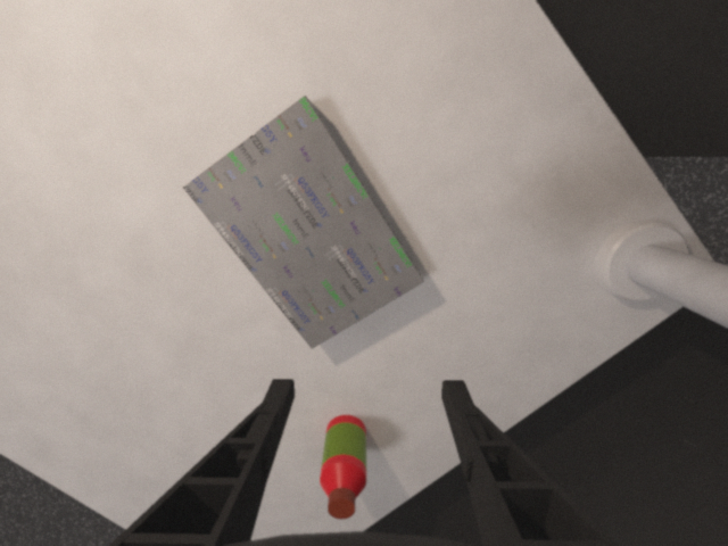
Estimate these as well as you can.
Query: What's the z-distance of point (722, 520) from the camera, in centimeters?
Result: It's about 36.8 cm away.
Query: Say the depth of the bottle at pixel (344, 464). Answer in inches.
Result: Maybe 15.5 in.
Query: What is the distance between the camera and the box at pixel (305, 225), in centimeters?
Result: Maybe 35.1 cm.
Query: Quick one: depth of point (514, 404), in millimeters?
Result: The depth is 463 mm.
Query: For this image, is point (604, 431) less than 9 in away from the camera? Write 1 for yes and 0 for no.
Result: 0
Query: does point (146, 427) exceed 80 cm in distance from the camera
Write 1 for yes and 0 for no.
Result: 0
